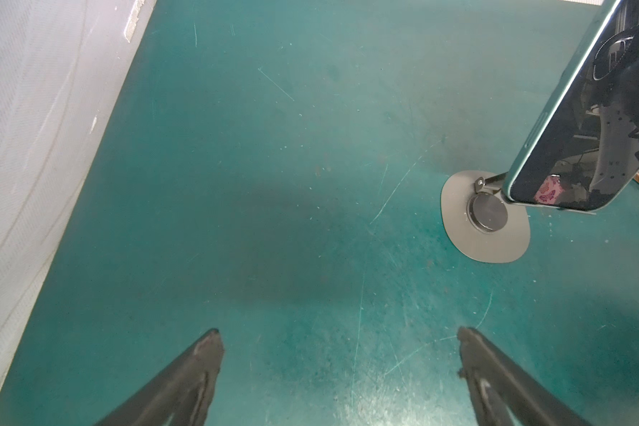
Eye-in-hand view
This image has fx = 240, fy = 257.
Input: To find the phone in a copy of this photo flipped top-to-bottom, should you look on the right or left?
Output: right
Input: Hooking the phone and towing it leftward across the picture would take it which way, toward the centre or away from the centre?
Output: toward the centre
